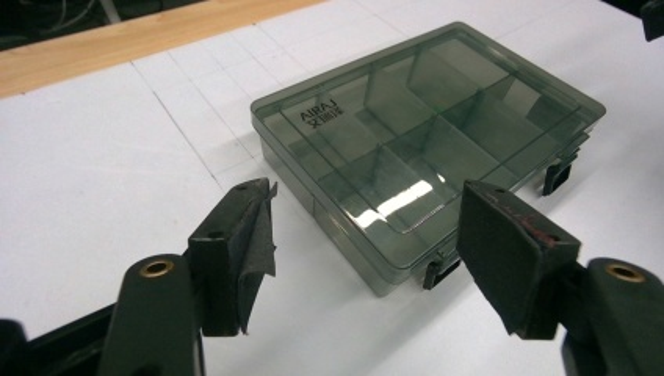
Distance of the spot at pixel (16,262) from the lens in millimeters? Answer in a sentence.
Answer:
Along the camera's viewing axis, the spot at pixel (16,262) is 185 millimeters out.
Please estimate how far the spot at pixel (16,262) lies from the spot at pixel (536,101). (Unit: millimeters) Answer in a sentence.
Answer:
From the spot at pixel (16,262) to the spot at pixel (536,101) it is 348 millimeters.
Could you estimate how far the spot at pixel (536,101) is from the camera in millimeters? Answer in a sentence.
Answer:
Measured from the camera, the spot at pixel (536,101) is 252 millimeters away.
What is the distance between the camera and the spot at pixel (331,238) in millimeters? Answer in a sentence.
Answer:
The camera depth at the spot at pixel (331,238) is 206 millimeters.
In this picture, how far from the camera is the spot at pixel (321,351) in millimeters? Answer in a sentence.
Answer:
The camera depth at the spot at pixel (321,351) is 171 millimeters.
